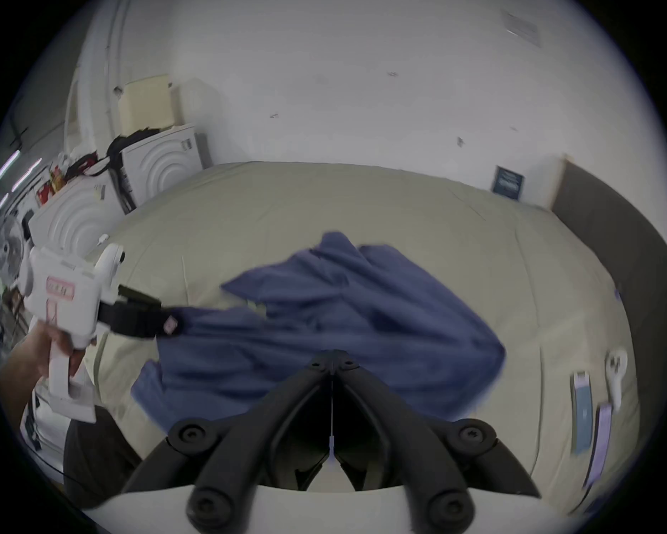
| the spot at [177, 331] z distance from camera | 21.1 cm |
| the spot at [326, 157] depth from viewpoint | 100.4 cm |
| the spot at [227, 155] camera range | 116.9 cm |
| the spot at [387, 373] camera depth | 18.0 cm |
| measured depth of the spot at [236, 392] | 16.8 cm |
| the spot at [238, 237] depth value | 39.8 cm |
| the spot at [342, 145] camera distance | 93.6 cm |
